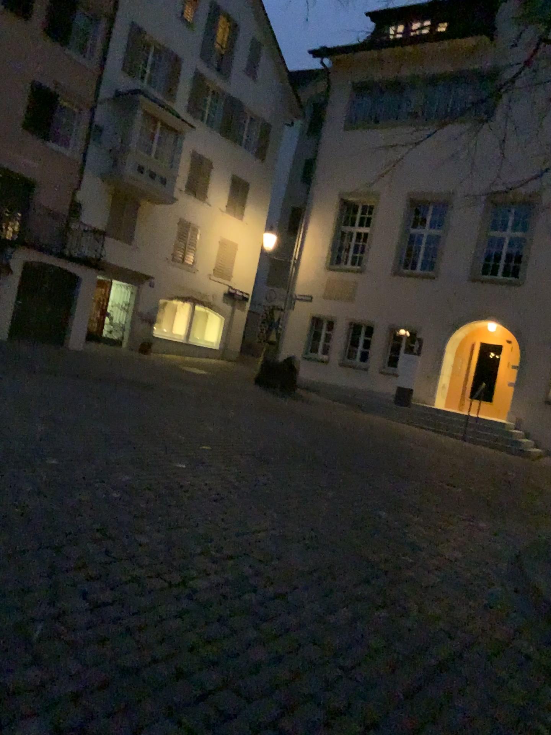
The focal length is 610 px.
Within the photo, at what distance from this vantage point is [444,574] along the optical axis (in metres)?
4.15

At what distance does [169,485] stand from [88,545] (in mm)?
1600

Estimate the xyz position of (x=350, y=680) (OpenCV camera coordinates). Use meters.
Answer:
(0.31, 1.30, 2.47)

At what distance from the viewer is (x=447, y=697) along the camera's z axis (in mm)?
2486

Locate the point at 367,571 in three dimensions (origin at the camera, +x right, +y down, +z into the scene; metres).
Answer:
(0.59, 1.34, 3.87)

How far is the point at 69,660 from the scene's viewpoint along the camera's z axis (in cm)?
220

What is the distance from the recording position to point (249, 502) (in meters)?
4.95

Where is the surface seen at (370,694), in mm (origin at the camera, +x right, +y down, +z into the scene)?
(375, 1315, 2391)

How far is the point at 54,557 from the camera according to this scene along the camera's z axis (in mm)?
3094

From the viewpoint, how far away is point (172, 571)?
322 centimetres

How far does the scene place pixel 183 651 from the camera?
2.42 m

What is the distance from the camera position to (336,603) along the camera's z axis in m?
3.24

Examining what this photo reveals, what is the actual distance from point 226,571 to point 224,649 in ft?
2.88

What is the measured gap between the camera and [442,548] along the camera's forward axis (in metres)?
4.80
